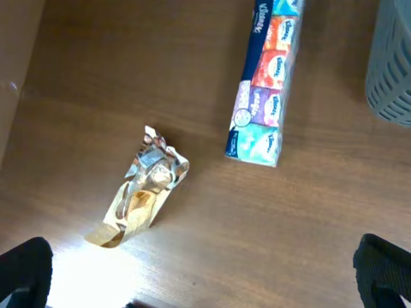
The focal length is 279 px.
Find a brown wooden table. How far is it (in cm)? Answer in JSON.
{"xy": [302, 231], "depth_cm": 41.6}
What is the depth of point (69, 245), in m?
0.514
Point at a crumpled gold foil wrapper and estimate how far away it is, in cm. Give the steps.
Position in the image: (140, 198)
Edge pixels: (114, 246), (168, 145)
Apparent size = √((168 - 114)² + (246 - 145)²) = 115 px
Actual size ≈ 18.0 cm
Distance = focal length × actual size / apparent size = 279 × 18.0 / 115 = 43.7 cm
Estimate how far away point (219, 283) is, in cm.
43.8
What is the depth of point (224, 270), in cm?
43.8
